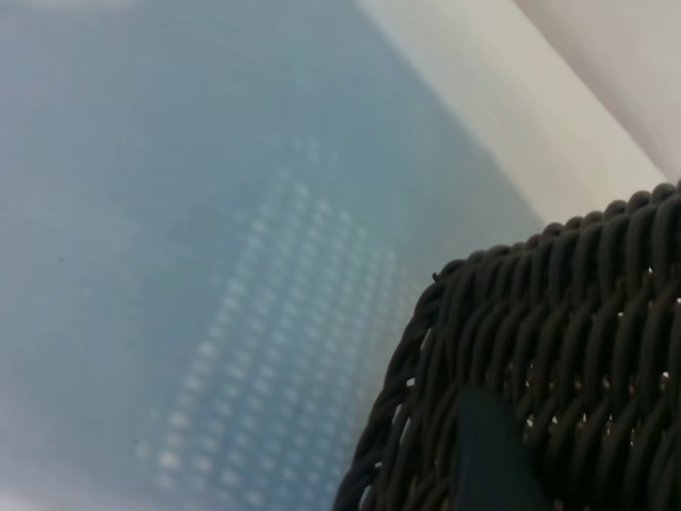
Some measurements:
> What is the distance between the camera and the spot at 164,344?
It's roughly 14.6 centimeters from the lens.
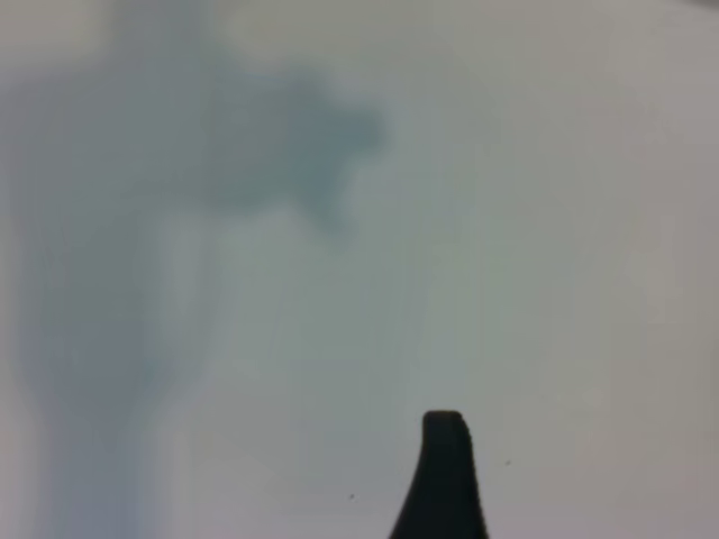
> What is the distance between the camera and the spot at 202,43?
It's roughly 30.2 centimeters from the lens.
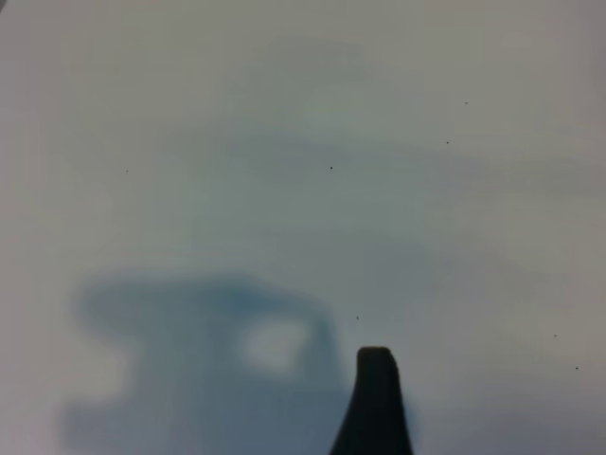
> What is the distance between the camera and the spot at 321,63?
It's roughly 33.9 centimeters from the lens.
